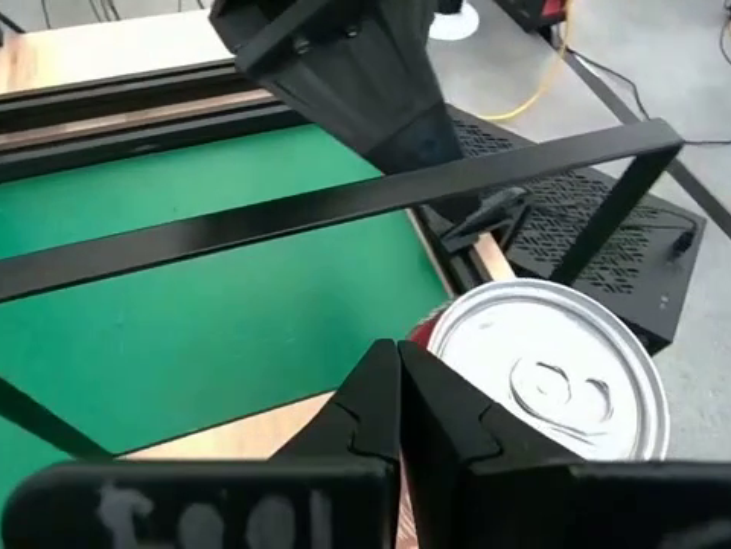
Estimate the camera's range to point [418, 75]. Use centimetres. 15.2 cm
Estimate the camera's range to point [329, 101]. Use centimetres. 15.3 cm
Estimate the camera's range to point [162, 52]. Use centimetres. 41.0 cm
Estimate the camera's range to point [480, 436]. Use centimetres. 6.5 cm
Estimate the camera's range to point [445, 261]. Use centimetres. 32.4 cm
